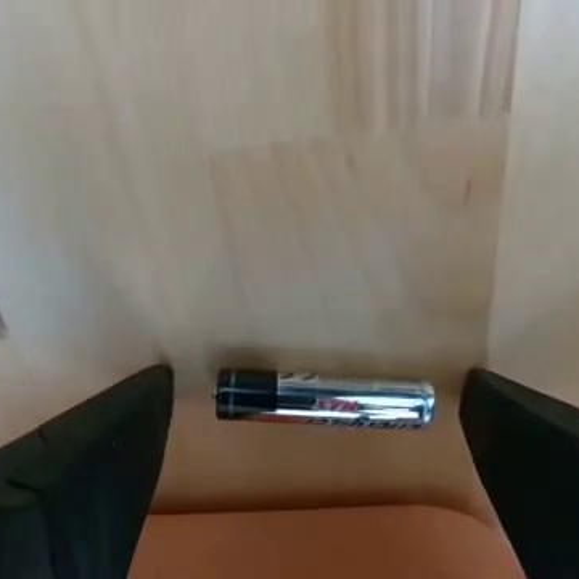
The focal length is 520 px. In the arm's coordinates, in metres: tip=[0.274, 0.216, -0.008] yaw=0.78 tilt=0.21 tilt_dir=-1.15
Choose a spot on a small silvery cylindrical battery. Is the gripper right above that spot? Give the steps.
Small silvery cylindrical battery: at (269, 396)
Going straight down, the gripper lands at: (320, 379)
Error right in the picture: about -0.010 m
Error up in the picture: about 0.006 m (measured in the arm's xy plane; from this camera angle, the point appears below the landing spot)
Picture right, in the arm's axes = (cos(yaw), sin(yaw)) = (cos(0.78), sin(0.78)) = (0.711, 0.703)
Picture up, in the arm's axes = (-sin(yaw), cos(yaw)) = (-0.703, 0.711)
Move = error right * picture right + error up * picture up = -0.010 * (0.711, 0.703) + 0.006 * (-0.703, 0.711) = (-0.011, -0.003) m
Target = tip + move = (0.274, 0.216) + (-0.011, -0.003) = (0.263, 0.213) m
Distance to move = sqrt((-0.011)^2 + (-0.003)^2) = 0.011 m
Lined up (within 0.02 m)? 0.011 < 0.02, so yes
